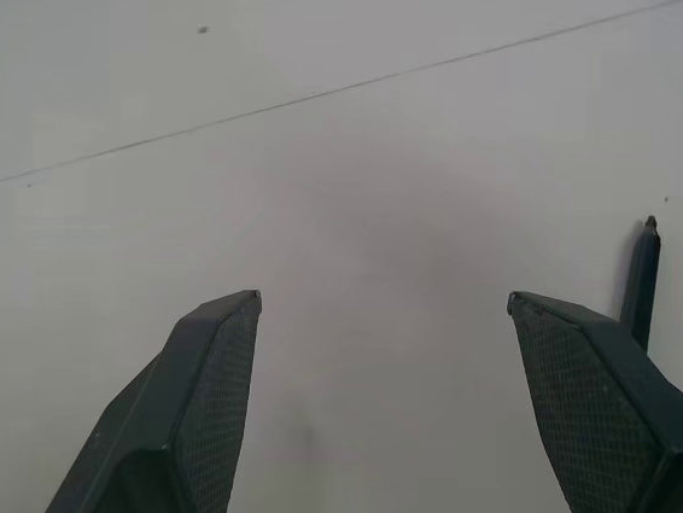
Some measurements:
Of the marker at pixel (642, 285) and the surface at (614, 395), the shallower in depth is the surface at (614, 395).
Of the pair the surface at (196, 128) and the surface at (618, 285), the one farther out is the surface at (196, 128).
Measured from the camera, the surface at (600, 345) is 0.070 m away.
